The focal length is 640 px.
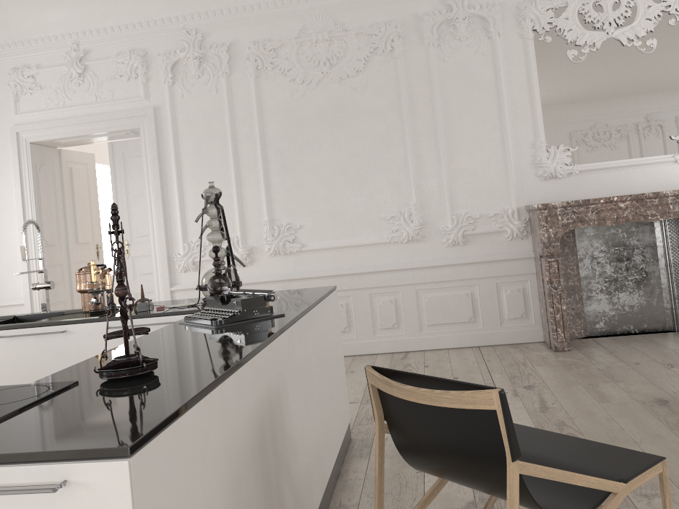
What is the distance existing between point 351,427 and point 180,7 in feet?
14.4

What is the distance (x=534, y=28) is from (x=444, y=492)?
4349 mm

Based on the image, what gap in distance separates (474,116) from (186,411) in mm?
4976

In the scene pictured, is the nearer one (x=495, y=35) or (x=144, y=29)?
(x=495, y=35)

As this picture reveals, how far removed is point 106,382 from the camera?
66.9 inches

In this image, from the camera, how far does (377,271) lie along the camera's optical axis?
600 centimetres

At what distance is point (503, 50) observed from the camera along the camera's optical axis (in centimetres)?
577

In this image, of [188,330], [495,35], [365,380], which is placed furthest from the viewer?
[495,35]

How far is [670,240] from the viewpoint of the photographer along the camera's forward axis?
5728 millimetres

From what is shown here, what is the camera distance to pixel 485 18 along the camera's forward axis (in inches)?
226

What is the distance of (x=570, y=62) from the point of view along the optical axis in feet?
18.7

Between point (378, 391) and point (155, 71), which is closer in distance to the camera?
point (378, 391)

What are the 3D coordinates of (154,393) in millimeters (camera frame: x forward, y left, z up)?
(1522, 435, -324)

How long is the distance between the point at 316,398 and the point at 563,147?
392cm

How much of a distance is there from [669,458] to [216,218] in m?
2.49

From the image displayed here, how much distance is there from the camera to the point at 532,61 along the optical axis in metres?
5.72

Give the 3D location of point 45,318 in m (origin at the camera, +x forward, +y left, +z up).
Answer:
(3.89, 1.79, -0.39)

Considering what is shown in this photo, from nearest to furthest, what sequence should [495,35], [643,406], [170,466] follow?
1. [170,466]
2. [643,406]
3. [495,35]

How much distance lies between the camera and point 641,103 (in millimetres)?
5651

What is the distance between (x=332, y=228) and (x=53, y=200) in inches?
124

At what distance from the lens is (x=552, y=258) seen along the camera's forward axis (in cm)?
538

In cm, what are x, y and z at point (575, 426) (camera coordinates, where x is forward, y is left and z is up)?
(363, -130, -94)

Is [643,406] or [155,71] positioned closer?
[643,406]
